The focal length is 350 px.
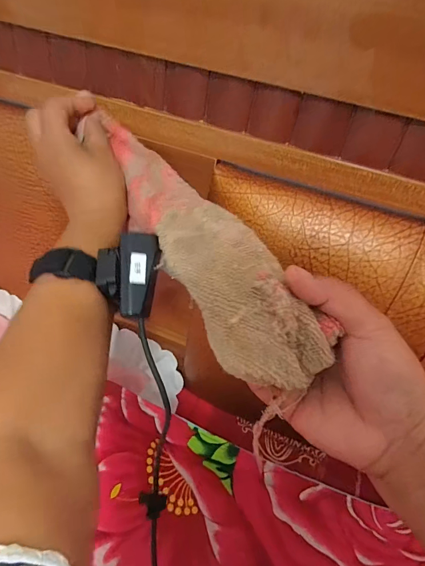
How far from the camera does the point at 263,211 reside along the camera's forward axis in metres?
0.325

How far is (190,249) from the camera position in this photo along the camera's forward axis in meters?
0.240

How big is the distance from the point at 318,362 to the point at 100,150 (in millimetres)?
270

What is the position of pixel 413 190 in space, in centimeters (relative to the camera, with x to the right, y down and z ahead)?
(17.1, -7.9, 29.4)

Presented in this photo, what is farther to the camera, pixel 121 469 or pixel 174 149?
pixel 121 469

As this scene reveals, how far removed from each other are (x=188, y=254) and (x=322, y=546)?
1.186 ft

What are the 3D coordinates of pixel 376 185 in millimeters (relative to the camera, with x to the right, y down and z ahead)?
(143, -85, 301)

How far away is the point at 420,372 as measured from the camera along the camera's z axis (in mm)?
184

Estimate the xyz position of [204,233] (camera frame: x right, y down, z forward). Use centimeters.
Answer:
(-0.6, -3.6, 24.8)

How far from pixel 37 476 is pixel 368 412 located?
0.589 feet

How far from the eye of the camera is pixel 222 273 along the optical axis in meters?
0.213

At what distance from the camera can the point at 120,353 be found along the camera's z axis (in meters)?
0.539

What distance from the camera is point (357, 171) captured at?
0.302m

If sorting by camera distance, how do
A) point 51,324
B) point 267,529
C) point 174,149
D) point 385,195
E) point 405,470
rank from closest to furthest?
1. point 405,470
2. point 51,324
3. point 385,195
4. point 174,149
5. point 267,529

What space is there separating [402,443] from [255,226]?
0.212m

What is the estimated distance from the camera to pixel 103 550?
1.180 ft

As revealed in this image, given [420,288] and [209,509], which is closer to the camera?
[420,288]

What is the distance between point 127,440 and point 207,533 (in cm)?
13.2

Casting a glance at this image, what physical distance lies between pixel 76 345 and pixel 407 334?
28.5 centimetres

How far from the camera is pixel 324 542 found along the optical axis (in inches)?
15.13

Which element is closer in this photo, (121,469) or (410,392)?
(410,392)

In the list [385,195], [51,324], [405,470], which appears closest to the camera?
[405,470]

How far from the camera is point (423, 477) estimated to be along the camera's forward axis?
172 millimetres
